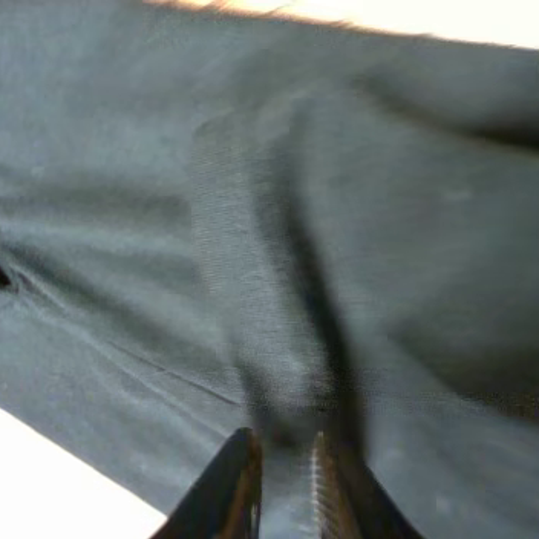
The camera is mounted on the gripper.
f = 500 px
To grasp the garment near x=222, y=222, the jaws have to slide left.
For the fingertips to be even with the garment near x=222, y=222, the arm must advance 0.07 metres.
